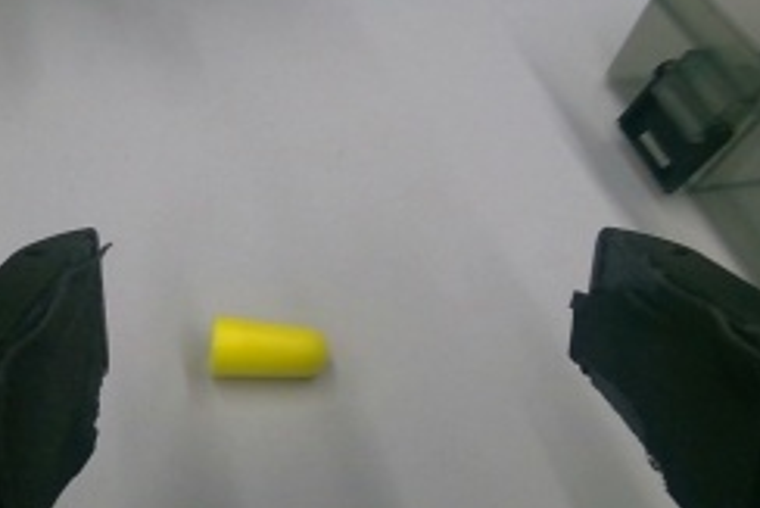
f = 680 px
Estimate the physical length of the small yellow earplug near (272, 353) from the picture. In millimetres, please. Just the number.
25
Teleop here, how wide is the small yellow earplug near (272, 353) so I can set the jaws? In millimetres, please. Just the number.
12
How far away does the small yellow earplug near (272, 353) sit from the point where this was shot? In millimetres, please. Just the number.
138
